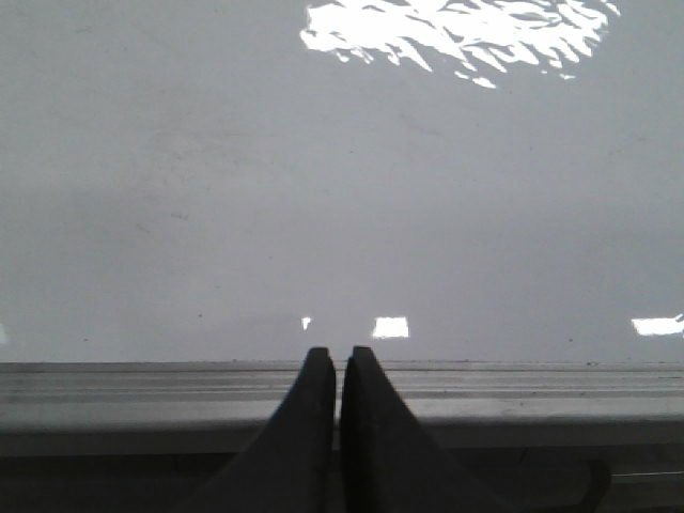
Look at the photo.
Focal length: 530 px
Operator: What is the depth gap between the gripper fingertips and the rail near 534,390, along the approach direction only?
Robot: 5.1 cm
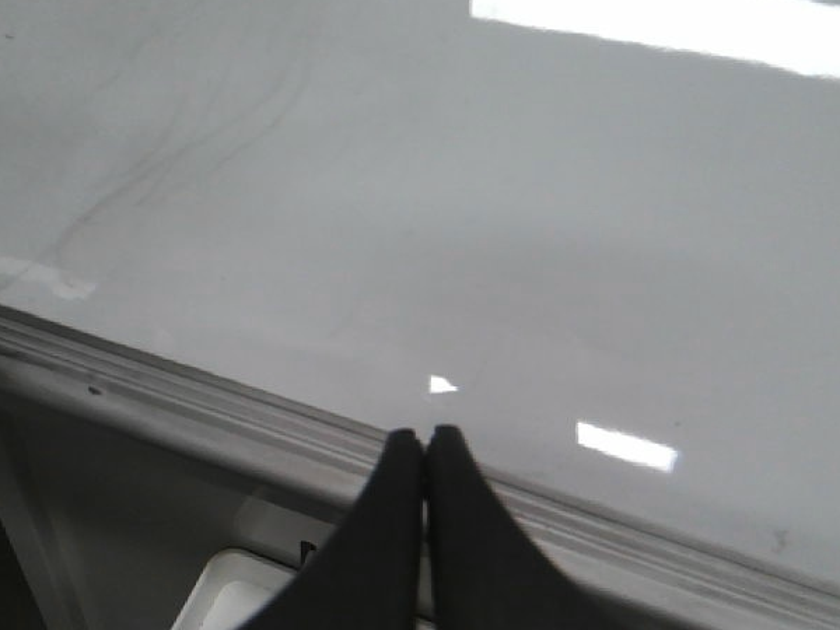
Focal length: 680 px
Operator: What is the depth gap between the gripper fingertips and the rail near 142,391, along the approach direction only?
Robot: 5.2 cm
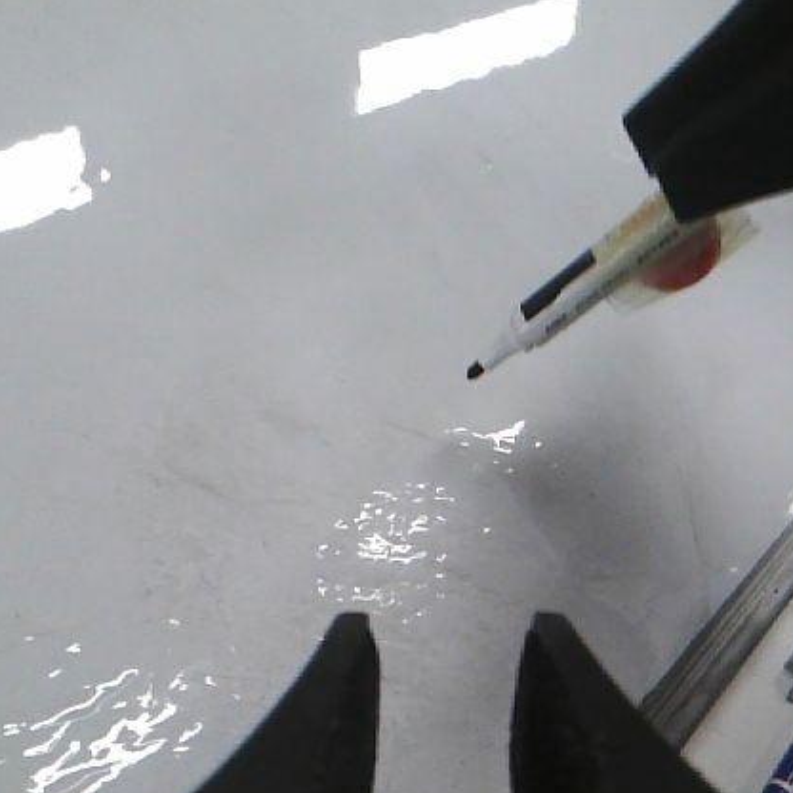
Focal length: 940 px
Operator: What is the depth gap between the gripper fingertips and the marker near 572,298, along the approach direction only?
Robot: 18.7 cm
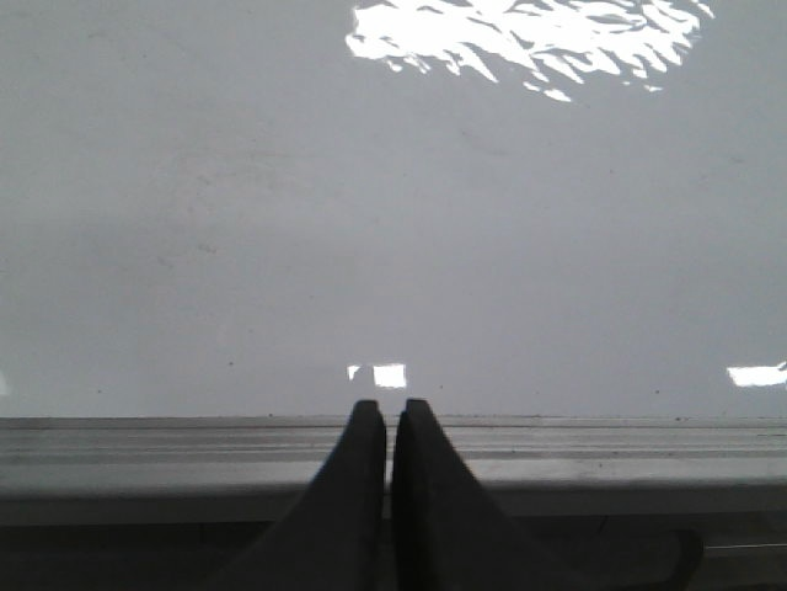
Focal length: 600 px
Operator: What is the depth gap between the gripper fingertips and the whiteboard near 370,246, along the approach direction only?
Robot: 8.1 cm
